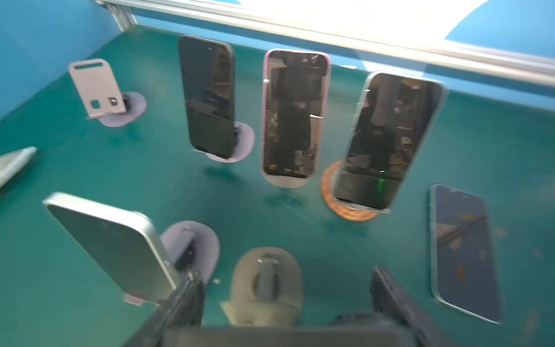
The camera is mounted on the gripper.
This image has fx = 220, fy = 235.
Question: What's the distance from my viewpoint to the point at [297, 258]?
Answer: 11.2 in.

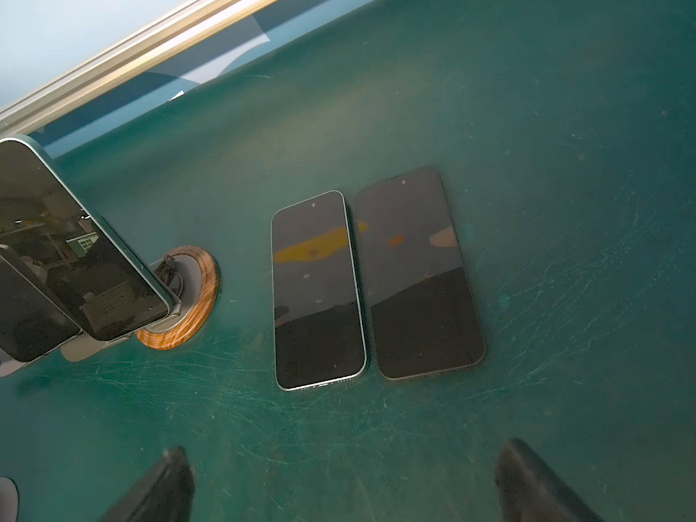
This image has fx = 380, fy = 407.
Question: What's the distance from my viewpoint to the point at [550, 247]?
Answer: 9.9 in.

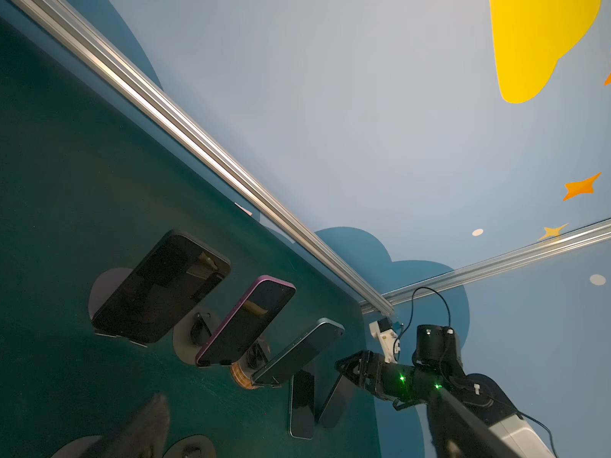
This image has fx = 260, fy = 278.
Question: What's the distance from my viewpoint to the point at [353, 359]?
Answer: 19.1 in.

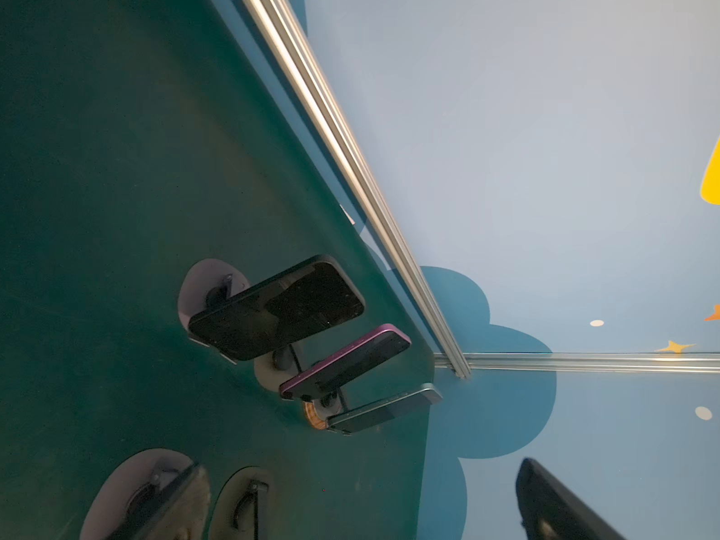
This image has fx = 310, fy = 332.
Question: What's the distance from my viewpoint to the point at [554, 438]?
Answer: 27.9 in.

